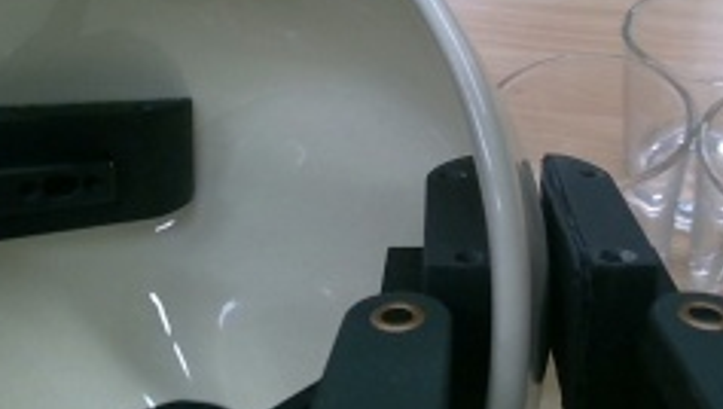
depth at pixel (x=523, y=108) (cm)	24.5
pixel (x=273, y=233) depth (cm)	15.3
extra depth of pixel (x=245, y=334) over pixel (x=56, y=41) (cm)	3.2
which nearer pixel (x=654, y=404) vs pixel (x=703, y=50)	pixel (x=654, y=404)
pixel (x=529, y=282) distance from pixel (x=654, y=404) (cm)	1.8
